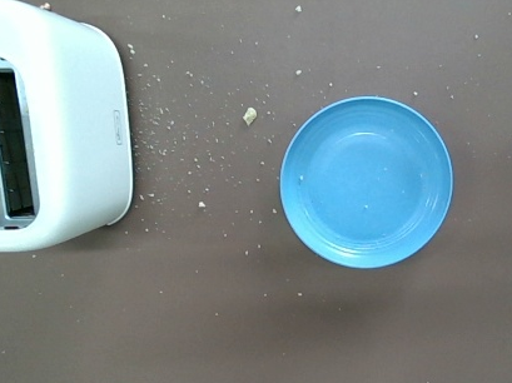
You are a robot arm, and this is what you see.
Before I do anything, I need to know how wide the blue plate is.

19.7 cm.

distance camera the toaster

41.1 cm.

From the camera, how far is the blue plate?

57.4 cm.

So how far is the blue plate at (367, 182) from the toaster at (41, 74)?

34.5 cm.

